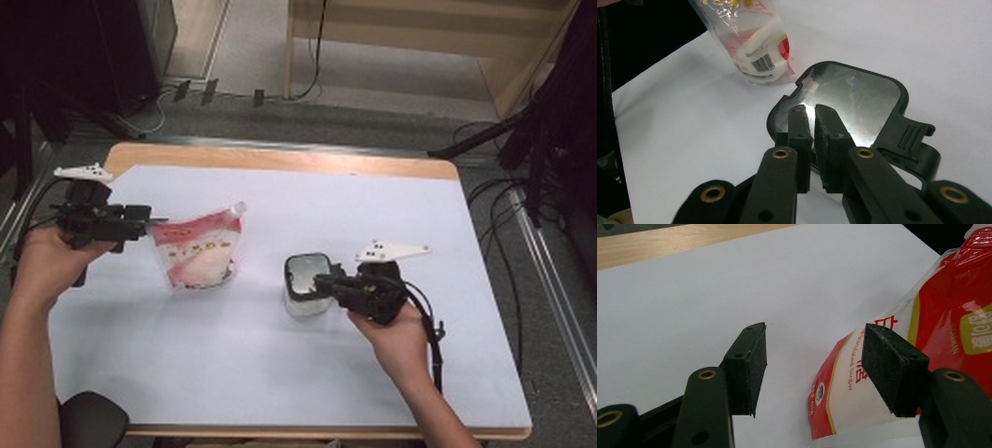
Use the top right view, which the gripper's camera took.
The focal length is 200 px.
Input: How far does the lid located at (863,98) sit from the surface at (746,32)? Tell me briefly.
Output: ~15.3cm
Input: Less than 50cm between the lens and the pouch located at (756,45)? Answer yes or no.
Output: yes
Input: Assess if the lid located at (863,98) is at a larger distance from the camera than the surface at (855,38). Answer yes or no.
Output: no
Input: If you stretched a string from the surface at (878,67) straight to the surface at (809,11), how long would it be? Answer in a sentence.
Output: They're about 20.4cm apart.
Input: What distance is the surface at (878,67) from the camera at? Tell me briefly.
Output: Depth: 25.1cm.
Input: Which is the more distant of the surface at (809,11) and the surface at (746,32)? Tell me briefly.
Output: The surface at (809,11).
